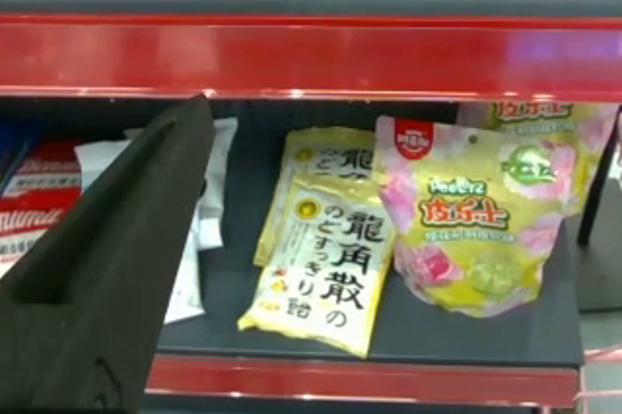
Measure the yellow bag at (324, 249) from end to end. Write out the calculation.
Real size ≈ 17.3 cm
Endpoints: (303, 336), (342, 180)
Apparent size = √((342 − 303)² + (336 − 180)²) = 161 px
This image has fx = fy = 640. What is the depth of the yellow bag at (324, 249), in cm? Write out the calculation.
Depth = focal length × real size / apparent size = 640 × 17.3 / 161 = 68.8 cm
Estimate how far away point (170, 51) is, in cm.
30.5
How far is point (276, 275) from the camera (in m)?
0.640
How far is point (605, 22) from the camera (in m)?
0.288
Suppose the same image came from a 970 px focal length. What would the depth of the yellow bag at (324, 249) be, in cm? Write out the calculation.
Depth = focal length × real size / apparent size = 970 × 17.3 / 161 = 104.2 cm
